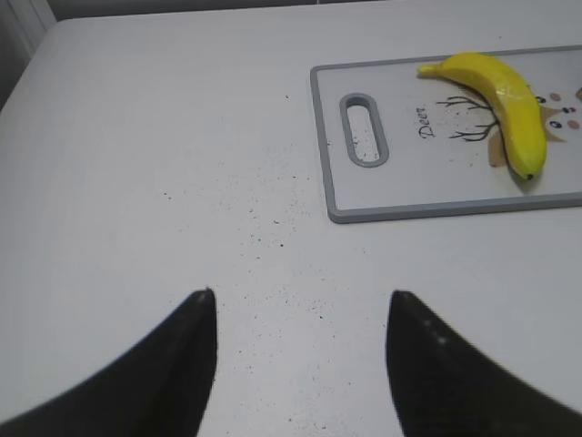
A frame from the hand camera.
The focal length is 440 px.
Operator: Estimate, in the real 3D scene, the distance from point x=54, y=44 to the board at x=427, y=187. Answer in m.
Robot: 0.521
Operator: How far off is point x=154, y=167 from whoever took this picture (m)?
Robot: 0.457
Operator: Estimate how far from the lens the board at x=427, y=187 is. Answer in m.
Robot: 0.417
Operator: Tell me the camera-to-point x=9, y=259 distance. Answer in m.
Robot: 0.398
